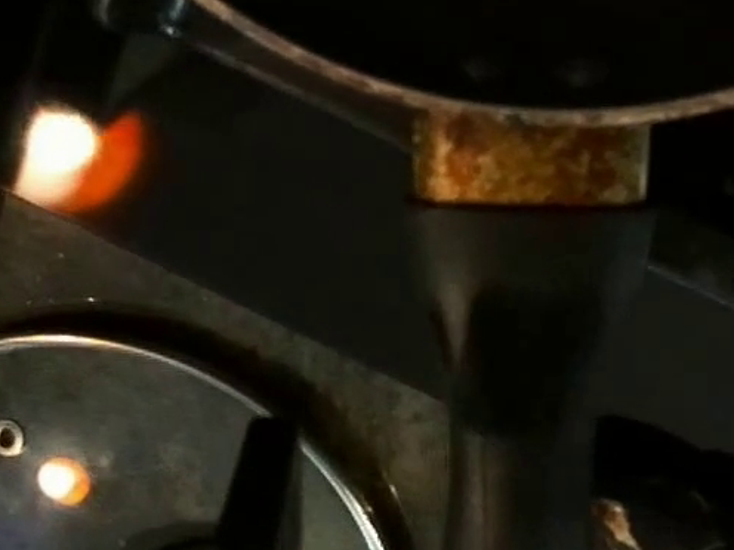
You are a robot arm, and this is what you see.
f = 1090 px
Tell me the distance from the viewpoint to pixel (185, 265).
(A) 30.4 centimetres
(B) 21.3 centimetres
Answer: A
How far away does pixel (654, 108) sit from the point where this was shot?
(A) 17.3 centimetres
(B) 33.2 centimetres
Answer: A
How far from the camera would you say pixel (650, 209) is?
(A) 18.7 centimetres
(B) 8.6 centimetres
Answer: A
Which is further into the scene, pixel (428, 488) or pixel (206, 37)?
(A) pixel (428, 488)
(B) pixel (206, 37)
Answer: A
